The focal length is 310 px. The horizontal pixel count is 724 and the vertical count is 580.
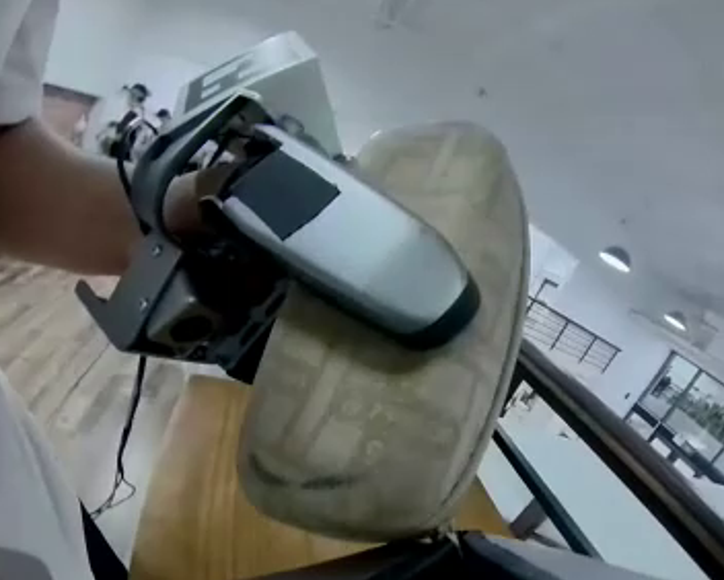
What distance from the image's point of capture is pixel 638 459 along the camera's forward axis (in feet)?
1.029

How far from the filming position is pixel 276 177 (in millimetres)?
122

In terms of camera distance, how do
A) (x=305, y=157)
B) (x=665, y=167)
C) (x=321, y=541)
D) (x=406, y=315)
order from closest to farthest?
(x=406, y=315), (x=305, y=157), (x=321, y=541), (x=665, y=167)

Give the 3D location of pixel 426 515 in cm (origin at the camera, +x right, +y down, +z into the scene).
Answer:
(1.6, 6.8, 7.7)

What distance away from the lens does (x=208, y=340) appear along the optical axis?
16.5 cm

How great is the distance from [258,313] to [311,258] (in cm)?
8.4

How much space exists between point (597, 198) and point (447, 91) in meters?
2.589

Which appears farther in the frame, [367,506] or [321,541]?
[321,541]

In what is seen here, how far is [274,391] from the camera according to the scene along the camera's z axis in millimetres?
113

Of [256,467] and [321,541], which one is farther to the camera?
[321,541]

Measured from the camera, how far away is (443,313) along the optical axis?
85 mm

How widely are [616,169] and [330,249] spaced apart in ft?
15.239

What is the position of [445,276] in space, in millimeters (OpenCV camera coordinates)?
(23, -4, 86)

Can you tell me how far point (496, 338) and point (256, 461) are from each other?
98 mm

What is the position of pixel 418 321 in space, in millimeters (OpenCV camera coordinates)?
(15, 9, 87)

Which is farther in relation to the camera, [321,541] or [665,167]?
[665,167]

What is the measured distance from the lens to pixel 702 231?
258.0 centimetres

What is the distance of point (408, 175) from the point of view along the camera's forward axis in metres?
0.119

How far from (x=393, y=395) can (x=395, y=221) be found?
0.054 meters

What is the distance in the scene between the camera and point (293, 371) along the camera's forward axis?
0.369 feet

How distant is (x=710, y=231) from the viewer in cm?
244.9

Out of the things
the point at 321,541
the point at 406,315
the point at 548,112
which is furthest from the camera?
the point at 548,112

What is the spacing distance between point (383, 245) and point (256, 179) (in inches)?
2.57
